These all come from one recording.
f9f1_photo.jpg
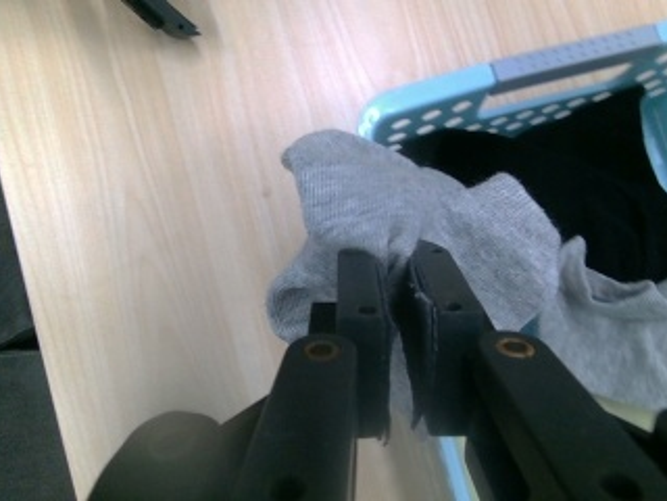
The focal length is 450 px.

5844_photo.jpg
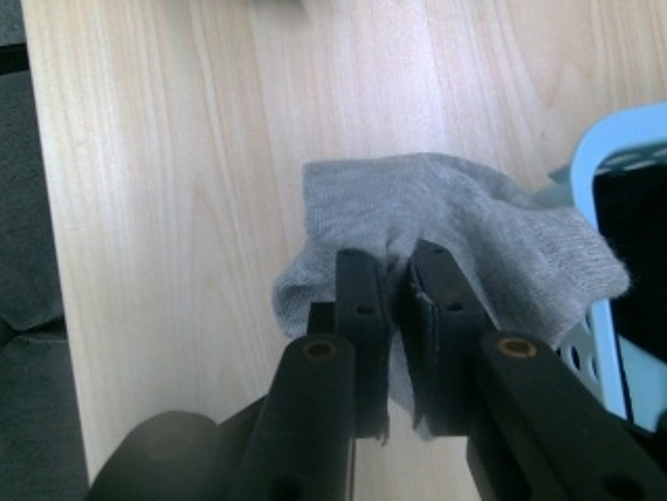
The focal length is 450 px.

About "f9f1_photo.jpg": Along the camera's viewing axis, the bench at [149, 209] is 10.9 inches out.
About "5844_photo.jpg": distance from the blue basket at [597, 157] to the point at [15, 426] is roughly 14.9 inches
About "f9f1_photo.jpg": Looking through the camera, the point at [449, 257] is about 4.1 inches away.
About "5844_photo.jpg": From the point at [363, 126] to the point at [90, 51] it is 5.4 inches.
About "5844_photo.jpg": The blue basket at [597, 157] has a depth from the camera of 4.8 inches.
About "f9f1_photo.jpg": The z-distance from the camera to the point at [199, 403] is 10.5 inches.
